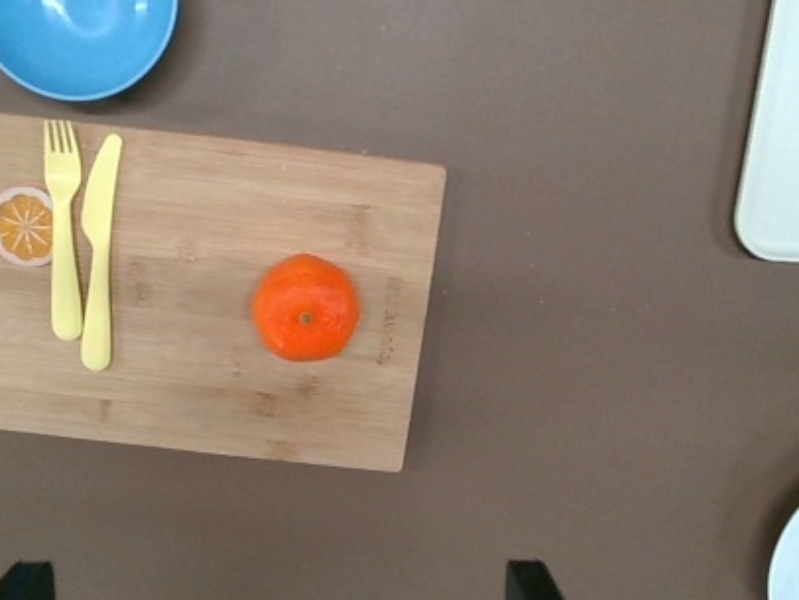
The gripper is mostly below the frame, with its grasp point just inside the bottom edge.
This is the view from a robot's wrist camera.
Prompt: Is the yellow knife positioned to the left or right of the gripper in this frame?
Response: Left.

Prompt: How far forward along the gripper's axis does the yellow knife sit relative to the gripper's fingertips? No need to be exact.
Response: 385 mm.

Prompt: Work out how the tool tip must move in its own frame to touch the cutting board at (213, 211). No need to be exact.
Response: Left by 75 mm / up by 84 mm / forward by 391 mm.

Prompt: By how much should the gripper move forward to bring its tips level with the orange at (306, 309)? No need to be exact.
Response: 343 mm.

